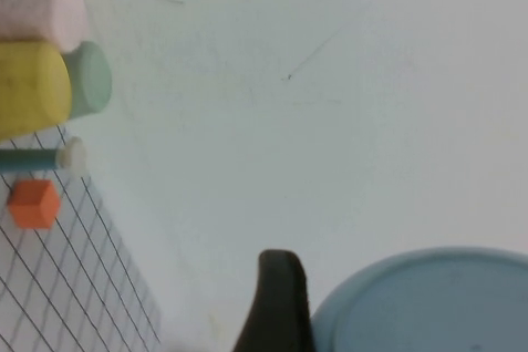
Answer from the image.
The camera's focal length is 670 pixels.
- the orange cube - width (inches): 2.2
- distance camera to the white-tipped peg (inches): 22.1
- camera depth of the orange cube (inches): 28.3
